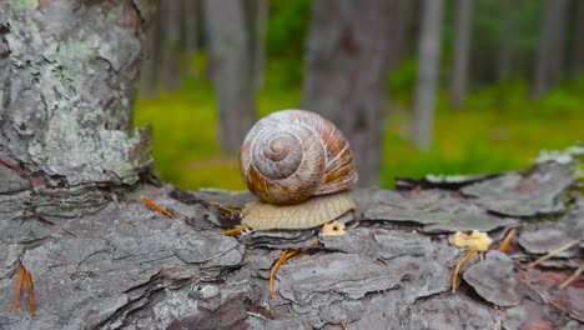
**If I'm looking through this camera, how far away is pixel column 170, row 244 in cm? Tell me briefly.**
The depth of pixel column 170, row 244 is 23.0 cm.

**For the log: distance between the small twig located at column 554, row 253 and the snail shell located at column 296, row 158 in cm? Answer in a sentence.**
In the real scene, the small twig located at column 554, row 253 and the snail shell located at column 296, row 158 are separated by 8.7 cm, point to point.

**Work out how far the small twig located at column 554, row 253 is from the camera's viewpoint. In cm, please. Answer in a sentence.**
Judging by eye, the small twig located at column 554, row 253 is 25.5 cm from the camera.

**Distance between pixel column 170, row 244 and pixel column 44, row 36 please
In cm, please. Answer in a sentence.**
Measured point to point, pixel column 170, row 244 and pixel column 44, row 36 are 7.3 cm apart.

**Range to the snail shell in cm? Answer in a sentence.**
In this image, the depth of the snail shell is roughly 26.2 cm.

**Compute the depth of pixel column 44, row 36 in camera coordinates. In cm, please. Answer in a sentence.**
Relative to the camera, pixel column 44, row 36 sits at a depth of 24.0 cm.

